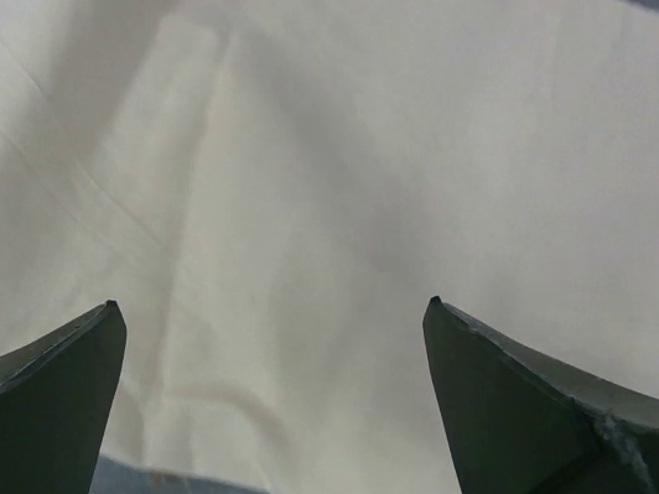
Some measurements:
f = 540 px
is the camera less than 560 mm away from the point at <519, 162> yes
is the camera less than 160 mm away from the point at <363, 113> no
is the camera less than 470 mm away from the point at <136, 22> yes
